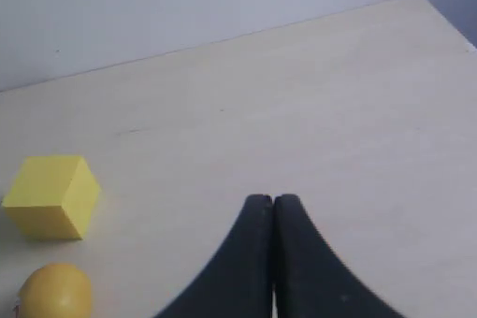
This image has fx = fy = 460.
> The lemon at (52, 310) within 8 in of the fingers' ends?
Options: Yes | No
No
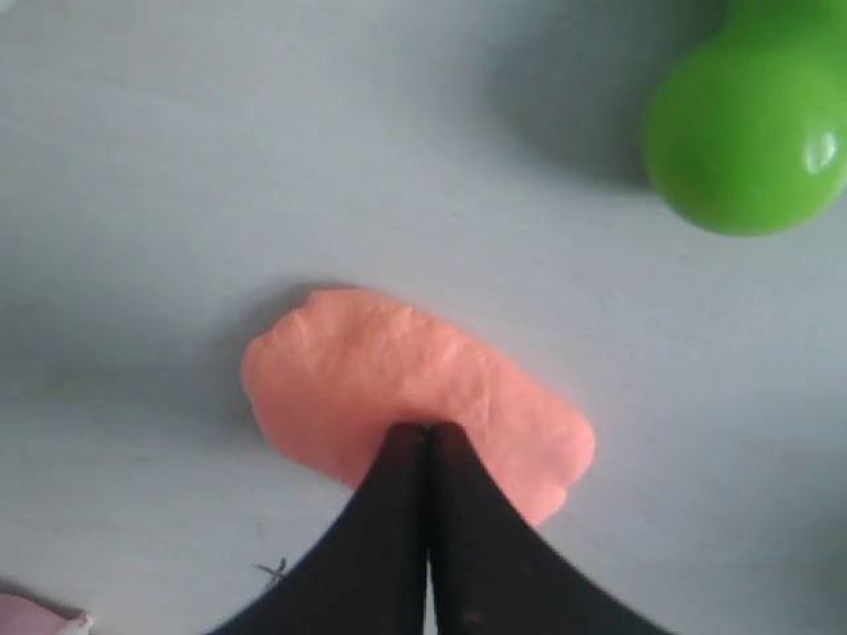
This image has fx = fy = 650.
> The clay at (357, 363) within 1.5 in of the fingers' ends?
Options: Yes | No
Yes
